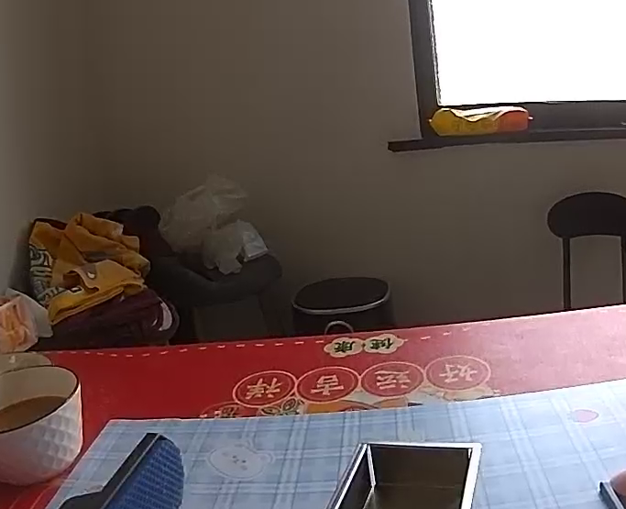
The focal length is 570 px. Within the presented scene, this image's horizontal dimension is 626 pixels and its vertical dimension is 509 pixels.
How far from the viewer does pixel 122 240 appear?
3.754ft

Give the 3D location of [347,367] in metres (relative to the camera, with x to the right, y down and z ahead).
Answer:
(0.040, 0.133, 0.658)

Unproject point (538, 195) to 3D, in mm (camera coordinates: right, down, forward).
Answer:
(574, -155, 1364)

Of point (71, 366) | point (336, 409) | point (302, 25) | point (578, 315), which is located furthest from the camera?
point (302, 25)

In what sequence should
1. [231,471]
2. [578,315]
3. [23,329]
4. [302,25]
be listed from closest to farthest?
[231,471] < [578,315] < [23,329] < [302,25]

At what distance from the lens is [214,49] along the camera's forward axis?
1.384 meters

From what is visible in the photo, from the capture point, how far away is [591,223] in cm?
128.0

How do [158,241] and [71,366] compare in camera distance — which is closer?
[71,366]

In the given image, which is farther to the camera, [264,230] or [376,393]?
[264,230]

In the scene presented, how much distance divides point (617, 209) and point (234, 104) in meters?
1.004

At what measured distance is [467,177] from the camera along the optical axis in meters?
1.377

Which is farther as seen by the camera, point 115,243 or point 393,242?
point 393,242

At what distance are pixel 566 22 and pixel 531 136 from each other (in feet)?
1.313

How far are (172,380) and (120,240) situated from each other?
21.46 inches

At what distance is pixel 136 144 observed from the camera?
4.773 ft

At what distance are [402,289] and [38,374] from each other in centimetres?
103.7

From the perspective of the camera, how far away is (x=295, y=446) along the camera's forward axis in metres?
0.508

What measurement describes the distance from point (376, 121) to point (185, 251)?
1.840 ft

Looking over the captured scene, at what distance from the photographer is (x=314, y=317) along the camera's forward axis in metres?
1.271

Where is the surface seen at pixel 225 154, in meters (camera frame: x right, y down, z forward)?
(-0.231, -0.256, 1.435)

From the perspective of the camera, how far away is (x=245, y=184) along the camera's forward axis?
4.742 ft

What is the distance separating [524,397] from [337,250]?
953 mm

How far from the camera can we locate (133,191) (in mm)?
1479
